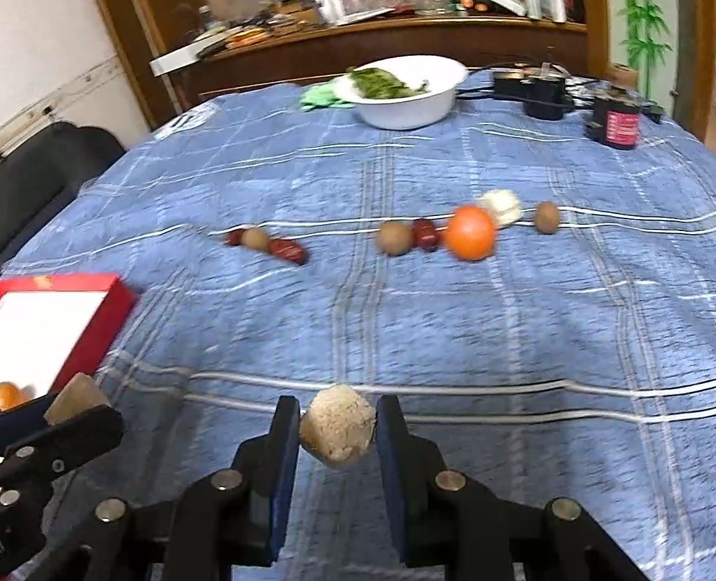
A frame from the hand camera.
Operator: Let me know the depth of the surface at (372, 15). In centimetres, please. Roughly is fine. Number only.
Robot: 65
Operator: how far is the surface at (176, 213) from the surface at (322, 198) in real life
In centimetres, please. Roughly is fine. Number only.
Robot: 15
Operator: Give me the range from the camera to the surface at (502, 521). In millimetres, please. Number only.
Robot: 60
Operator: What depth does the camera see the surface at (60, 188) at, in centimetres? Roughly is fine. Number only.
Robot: 94
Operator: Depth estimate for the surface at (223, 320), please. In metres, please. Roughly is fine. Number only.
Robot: 0.23
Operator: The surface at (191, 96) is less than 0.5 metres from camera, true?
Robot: No
